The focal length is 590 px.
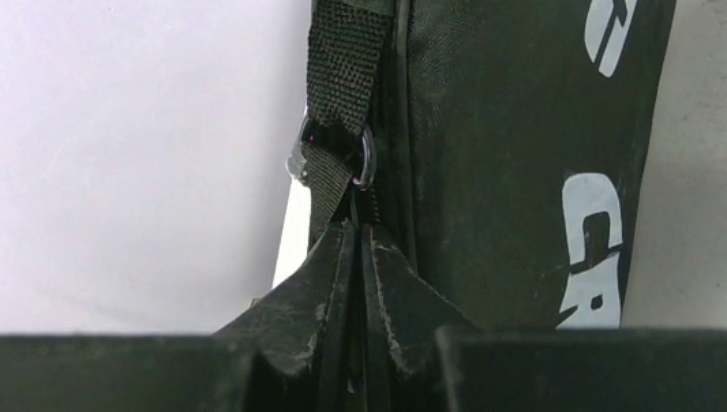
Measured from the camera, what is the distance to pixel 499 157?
0.583ft

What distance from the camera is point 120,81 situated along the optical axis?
1.978 feet

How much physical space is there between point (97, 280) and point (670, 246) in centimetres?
58.9

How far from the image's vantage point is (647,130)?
0.940ft

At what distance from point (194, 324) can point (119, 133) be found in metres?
0.260

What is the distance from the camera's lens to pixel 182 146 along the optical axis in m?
0.656

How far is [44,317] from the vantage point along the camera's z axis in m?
0.652

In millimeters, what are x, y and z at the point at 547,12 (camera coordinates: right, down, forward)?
(57, -59, 177)

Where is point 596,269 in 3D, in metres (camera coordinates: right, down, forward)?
(0.103, 0.028, 0.264)

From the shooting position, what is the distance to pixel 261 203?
2.380ft

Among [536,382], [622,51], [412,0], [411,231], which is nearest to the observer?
[536,382]

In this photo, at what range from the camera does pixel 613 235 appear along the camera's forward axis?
10.67 inches

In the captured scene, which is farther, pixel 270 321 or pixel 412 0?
pixel 412 0

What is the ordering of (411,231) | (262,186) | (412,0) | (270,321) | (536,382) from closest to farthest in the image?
(536,382), (270,321), (412,0), (411,231), (262,186)

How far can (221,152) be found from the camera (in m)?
0.680

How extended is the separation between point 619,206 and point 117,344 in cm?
27.5

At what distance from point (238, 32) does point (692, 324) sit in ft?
1.752

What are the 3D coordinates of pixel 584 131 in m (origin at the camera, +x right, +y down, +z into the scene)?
(0.085, -0.029, 0.225)

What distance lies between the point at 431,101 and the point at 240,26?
549mm

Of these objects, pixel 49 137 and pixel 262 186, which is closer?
pixel 49 137

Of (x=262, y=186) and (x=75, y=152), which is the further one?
(x=262, y=186)

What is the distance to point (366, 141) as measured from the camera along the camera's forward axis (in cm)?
14.4

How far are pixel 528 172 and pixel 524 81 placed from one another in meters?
0.033
